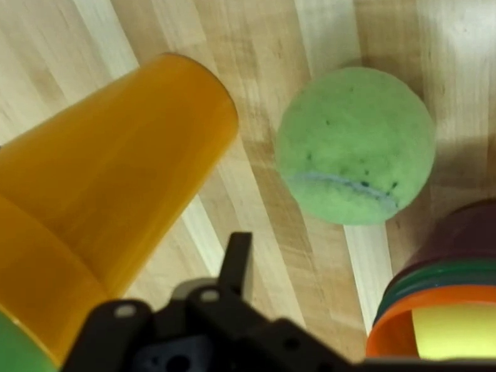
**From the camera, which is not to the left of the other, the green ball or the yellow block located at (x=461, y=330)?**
The yellow block.

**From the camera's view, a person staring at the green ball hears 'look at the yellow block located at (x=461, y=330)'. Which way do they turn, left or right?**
Right.

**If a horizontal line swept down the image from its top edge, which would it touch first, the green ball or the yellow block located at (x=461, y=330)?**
The green ball.

